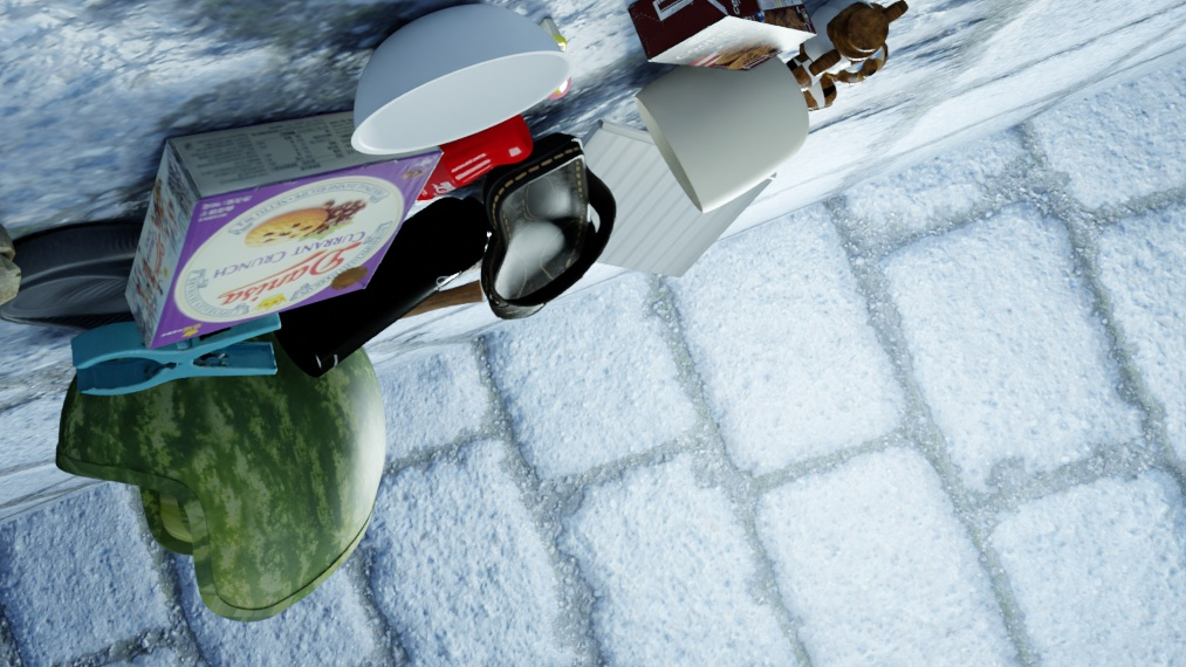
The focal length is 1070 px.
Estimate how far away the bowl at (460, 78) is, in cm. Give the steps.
Opposite edges: (351, 140), (568, 61)
Real size across the line of sight ≈ 10.8 cm
Size in pixels = √((568 − 351)² + (140 − 61)²) = 231 px
Depth = focal length × real size / size in pixels = 1070 × 10.8 / 231 = 50.0 cm
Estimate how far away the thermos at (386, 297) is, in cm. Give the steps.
Opposite edges: (286, 352), (484, 208)
Real size across the line of sight ≈ 19.3 cm
Size in pixels = √((484 − 286)² + (352 − 208)²) = 245 px
Depth = focal length × real size / size in pixels = 1070 × 19.3 / 245 = 84.3 cm
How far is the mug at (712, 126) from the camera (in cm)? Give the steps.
Opposite edges: (662, 157), (794, 78)
Real size across the line of sight ≈ 10.8 cm
Size in pixels = √((794 − 662)² + (157 − 78)²) = 154 px
Depth = focal length × real size / size in pixels = 1070 × 10.8 / 154 = 75.0 cm
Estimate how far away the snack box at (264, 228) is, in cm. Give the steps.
Opposite edges: (137, 244), (438, 162)
Real size across the line of sight ≈ 17.4 cm
Size in pixels = √((438 − 137)² + (244 − 162)²) = 312 px
Depth = focal length × real size / size in pixels = 1070 × 17.4 / 312 = 59.7 cm
